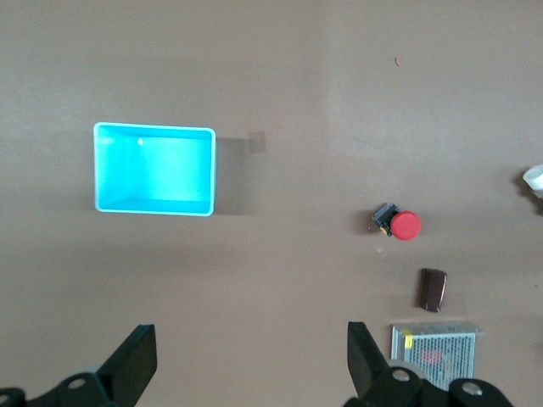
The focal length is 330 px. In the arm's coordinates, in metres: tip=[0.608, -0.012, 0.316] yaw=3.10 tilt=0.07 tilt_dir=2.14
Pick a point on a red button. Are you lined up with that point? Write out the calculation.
Red button: pixel (405, 222)
Where the gripper would land: (258, 218)
Error right in the picture ≈ 0.188 m
Error up in the picture ≈ 0.003 m
Picture right, in the arm's axes = (cos(yaw), sin(yaw)) = (cos(3.10), sin(3.10)) = (-0.999, 0.042)
Picture up, in the arm's axes = (-sin(yaw), cos(yaw)) = (-0.042, -0.999)
Move = error right × picture right + error up × picture up = 0.188 × (-0.999, 0.042) + 0.003 × (-0.042, -0.999) = (-0.188, 0.005) m
New position = tip + move = (0.608, -0.012) + (-0.188, 0.005) = (0.420, -0.007) m
Distance to move = √((-0.188)² + 0.005²) = 0.188 m
Lined up (within 0.02 m)? 0.188 ≥ 0.02, so no
